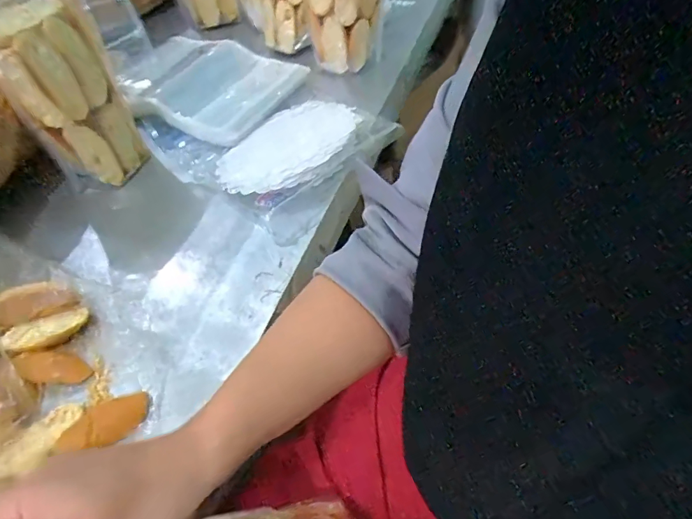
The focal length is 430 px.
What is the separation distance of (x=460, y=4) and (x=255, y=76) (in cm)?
70.6

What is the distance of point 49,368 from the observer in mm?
408

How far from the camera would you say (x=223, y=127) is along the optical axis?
0.616m

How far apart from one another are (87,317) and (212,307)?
123 mm

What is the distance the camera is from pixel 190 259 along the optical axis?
1.648 ft

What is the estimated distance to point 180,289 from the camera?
47.4 cm

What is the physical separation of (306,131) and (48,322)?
0.372 metres

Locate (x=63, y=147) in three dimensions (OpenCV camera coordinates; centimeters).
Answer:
(-34.2, -13.5, 52.5)

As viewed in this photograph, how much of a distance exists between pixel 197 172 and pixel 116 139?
0.352ft

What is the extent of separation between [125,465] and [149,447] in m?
0.014

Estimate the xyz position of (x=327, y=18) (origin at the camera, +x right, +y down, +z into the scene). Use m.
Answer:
(-0.028, -0.363, 0.654)

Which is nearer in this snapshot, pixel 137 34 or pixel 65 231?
pixel 65 231

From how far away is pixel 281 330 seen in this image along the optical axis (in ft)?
0.965

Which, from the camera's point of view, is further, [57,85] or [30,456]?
[57,85]

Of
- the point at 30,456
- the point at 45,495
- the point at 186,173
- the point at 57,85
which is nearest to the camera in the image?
the point at 45,495

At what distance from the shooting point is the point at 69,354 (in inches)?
16.67

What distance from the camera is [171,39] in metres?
0.777

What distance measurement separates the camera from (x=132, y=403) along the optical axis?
1.282ft

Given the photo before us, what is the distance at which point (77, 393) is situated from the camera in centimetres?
40.4

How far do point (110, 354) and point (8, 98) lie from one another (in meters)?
0.294

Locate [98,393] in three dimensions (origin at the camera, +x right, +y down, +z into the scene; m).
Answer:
(-0.228, 0.123, 0.400)

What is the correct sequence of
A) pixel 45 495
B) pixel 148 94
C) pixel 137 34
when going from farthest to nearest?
1. pixel 137 34
2. pixel 148 94
3. pixel 45 495

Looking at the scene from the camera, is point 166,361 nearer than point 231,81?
Yes
